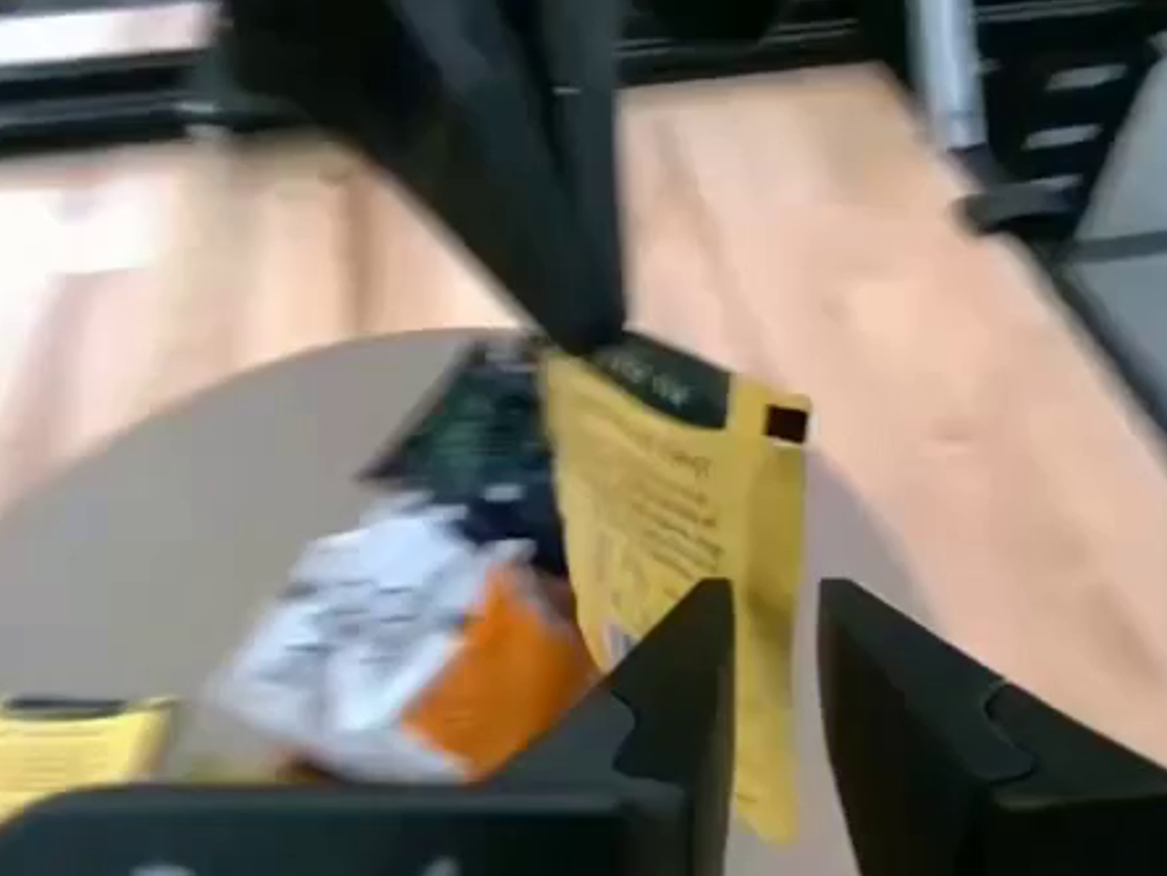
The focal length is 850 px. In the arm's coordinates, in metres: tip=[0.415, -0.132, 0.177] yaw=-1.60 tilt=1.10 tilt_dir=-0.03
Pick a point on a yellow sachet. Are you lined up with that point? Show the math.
Yellow sachet: pixel (675, 436)
Going straight down, the gripper lands at: (775, 657)
Offset right in the image: about -0.014 m
Offset up in the image: about 0.028 m
Image right, in the arm's axes = (cos(yaw), sin(yaw)) = (cos(-1.60), sin(-1.60)) = (-0.029, -1.000)
Image up, in the arm's axes = (-sin(yaw), cos(yaw)) = (1.000, -0.029)
Move = offset right * image right + offset up * image up = -0.014 * (-0.029, -1.000) + 0.028 * (1.000, -0.029) = (0.028, 0.013) m
Target = tip + move = (0.415, -0.132) + (0.028, 0.013) = (0.443, -0.119) m
Distance to move = sqrt(0.028^2 + 0.013^2) = 0.031 m
Lined up (within 0.02 m)? 0.031 >= 0.02, so no
